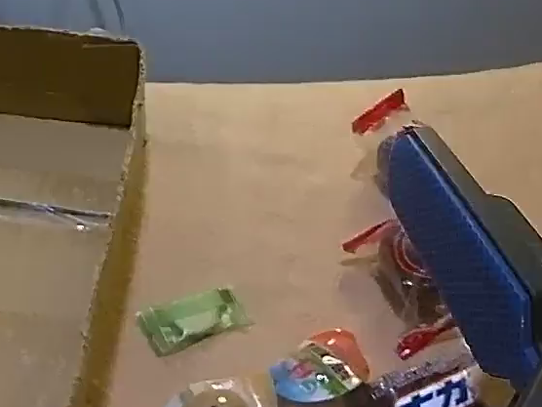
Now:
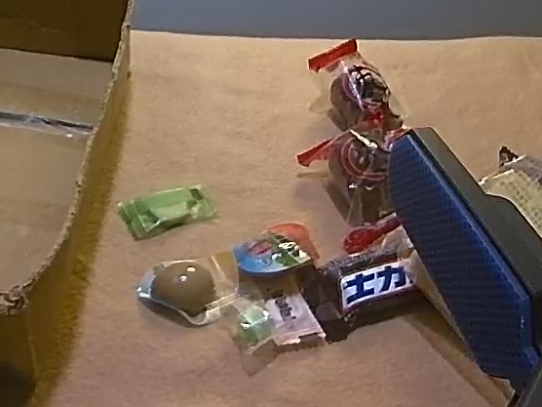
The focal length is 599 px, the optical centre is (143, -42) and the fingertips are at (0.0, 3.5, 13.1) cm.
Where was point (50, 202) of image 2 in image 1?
[58, 319]
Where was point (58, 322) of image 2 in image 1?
out of view
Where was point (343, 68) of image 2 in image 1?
[391, 129]
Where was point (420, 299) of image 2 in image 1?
out of view
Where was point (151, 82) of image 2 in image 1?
[172, 153]
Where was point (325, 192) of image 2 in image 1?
[374, 284]
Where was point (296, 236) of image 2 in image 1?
[343, 349]
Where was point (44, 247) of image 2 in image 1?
[53, 391]
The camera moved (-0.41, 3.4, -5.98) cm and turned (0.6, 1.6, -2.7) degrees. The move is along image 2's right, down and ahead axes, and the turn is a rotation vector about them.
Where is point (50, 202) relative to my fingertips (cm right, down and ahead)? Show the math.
Same point in image 1: (58, 319)
Lens distortion: too large to triangulate
Estimated depth ≈ 28.4 cm
Right of the camera ≈ -4.7 cm
Down from the camera ≈ 12.4 cm
From the fingertips = (right, down, depth) − fingertips = (-4.7, 12.4, 28.4) − (0.0, 3.5, 13.1) = (-4.7, 8.9, 15.3) cm
Would closing now pinch that exact spot? no
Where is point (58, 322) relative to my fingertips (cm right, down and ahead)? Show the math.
Same point in image 1: out of view, so can't triangulate
Estimated depth ≈ 20.5 cm
Right of the camera ≈ -3.4 cm
Down from the camera ≈ 14.5 cm
From the fingertips = (right, down, depth) − fingertips = (-3.4, 14.5, 20.5) − (0.0, 3.5, 13.1) = (-3.4, 11.0, 7.4) cm
Would closing now pinch that exact spot? no
